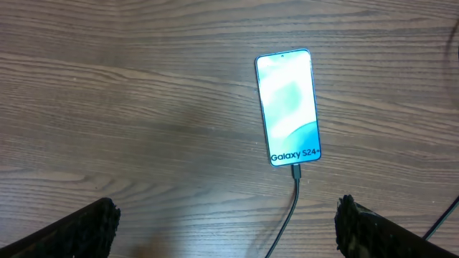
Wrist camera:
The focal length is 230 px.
How much approach distance remains between the fingertips and the slim lit-screen phone?
=> 23.6 cm.
In the left-right direction, how far is the slim lit-screen phone from the fingers?
=> Right: 8.0 cm.
